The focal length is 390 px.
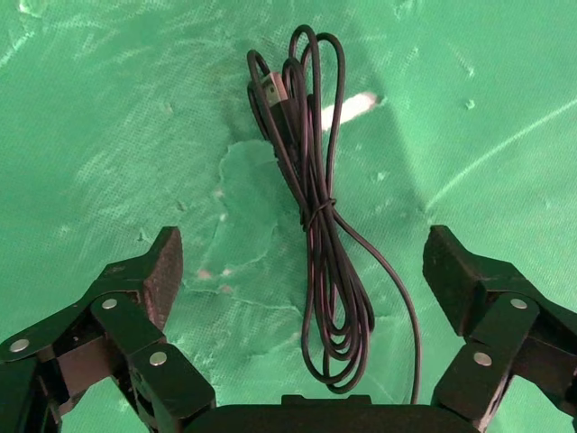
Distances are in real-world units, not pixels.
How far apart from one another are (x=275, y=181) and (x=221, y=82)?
4.8 centimetres

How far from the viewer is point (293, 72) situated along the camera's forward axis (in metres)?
0.158

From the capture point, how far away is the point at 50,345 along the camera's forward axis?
3.42 inches

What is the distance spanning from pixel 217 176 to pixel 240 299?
0.054 m

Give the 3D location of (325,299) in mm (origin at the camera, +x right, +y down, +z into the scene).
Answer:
(16, 36, 168)

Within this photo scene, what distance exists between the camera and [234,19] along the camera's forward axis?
0.541 feet

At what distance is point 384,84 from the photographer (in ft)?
0.575

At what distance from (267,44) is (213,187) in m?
0.065

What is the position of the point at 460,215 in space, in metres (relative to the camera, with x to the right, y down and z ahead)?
(0.079, -0.001, 0.182)

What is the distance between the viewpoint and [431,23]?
0.175 m

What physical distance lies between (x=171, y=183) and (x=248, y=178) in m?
0.033

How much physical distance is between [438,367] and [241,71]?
0.535ft

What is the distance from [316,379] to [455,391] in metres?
0.108

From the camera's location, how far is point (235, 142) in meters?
0.170

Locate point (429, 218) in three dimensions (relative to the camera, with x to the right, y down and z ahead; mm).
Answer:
(64, 1, 180)

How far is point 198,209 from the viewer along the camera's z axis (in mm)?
169

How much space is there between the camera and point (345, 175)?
17.7 centimetres

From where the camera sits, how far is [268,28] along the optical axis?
0.167 meters
